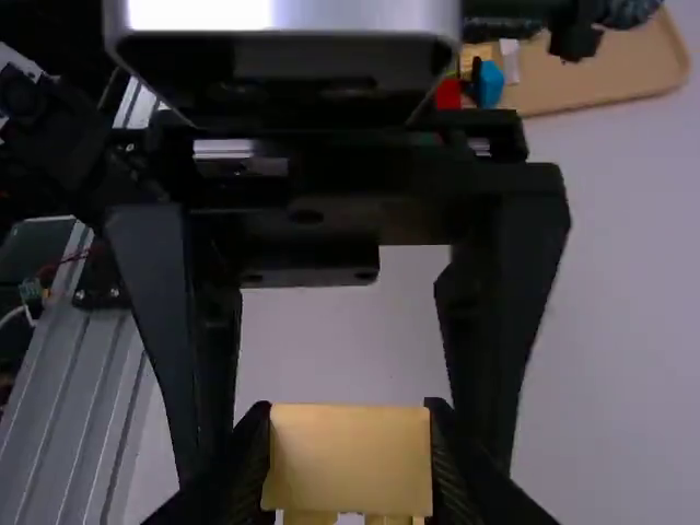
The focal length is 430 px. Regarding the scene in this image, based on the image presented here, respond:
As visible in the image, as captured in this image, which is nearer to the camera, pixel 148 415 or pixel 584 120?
pixel 148 415

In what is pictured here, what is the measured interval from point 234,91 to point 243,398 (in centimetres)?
33.7

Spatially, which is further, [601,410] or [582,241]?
[582,241]

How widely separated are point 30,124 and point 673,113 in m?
0.527

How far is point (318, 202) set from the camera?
109mm

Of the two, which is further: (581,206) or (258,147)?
(581,206)

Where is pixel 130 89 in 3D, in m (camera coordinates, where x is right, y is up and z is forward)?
(-0.290, 0.234, 0.558)

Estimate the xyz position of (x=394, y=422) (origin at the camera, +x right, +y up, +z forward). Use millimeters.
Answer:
(8, -30, 84)

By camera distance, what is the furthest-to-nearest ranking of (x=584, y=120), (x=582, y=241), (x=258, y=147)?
(x=584, y=120)
(x=582, y=241)
(x=258, y=147)

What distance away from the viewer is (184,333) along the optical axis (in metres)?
0.100

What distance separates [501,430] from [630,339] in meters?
0.272

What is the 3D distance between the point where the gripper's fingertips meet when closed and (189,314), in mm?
46

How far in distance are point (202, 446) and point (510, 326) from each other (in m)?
0.078

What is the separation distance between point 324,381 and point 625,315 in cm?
24.0

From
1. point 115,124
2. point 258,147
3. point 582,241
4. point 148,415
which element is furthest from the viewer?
point 115,124

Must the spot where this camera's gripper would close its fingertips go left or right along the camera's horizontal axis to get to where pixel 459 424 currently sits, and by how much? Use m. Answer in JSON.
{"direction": "right", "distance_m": 0.019}

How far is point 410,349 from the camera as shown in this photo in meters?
0.353

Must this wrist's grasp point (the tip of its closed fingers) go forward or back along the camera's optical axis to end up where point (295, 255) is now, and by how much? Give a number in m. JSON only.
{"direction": "forward", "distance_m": 0.049}

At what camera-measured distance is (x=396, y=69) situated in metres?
0.067

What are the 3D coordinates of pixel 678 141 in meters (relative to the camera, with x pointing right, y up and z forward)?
(0.287, 0.110, 0.372)

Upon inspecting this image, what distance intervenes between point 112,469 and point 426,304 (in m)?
0.294

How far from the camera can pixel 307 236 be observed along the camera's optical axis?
0.445 ft

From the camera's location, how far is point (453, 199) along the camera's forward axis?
0.109 meters

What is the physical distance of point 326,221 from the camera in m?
0.122

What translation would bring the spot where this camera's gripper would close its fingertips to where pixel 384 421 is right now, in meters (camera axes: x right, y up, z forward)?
(0.006, 0.005, -0.011)

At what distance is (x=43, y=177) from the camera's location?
1.045 feet

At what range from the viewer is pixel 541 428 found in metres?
0.304
